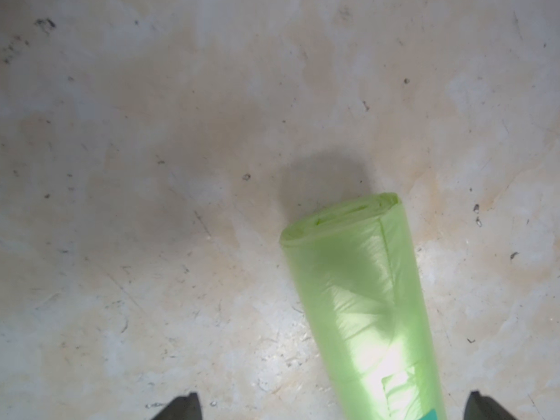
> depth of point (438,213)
About 14.2 cm.
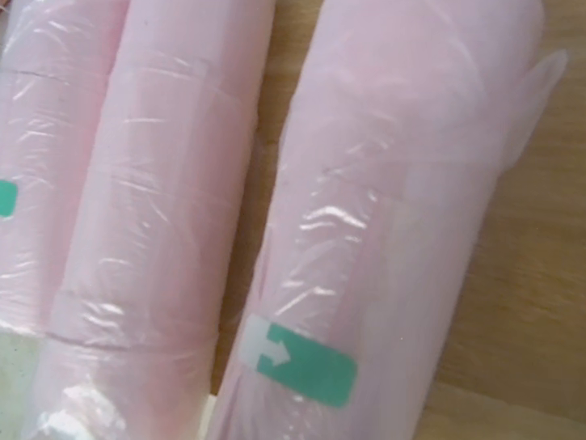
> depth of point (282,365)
About 11.3 cm.
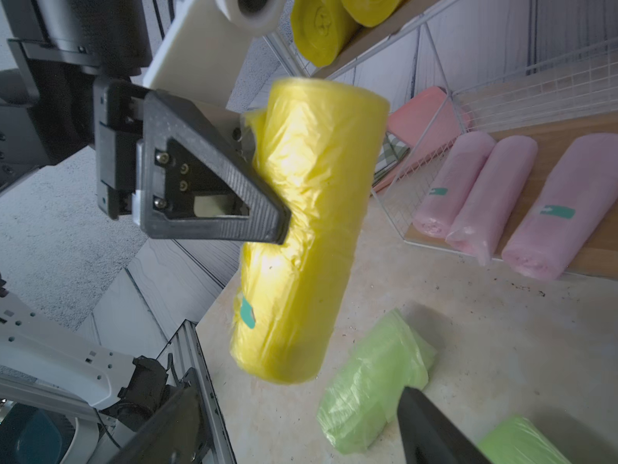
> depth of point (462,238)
About 27.4 cm.
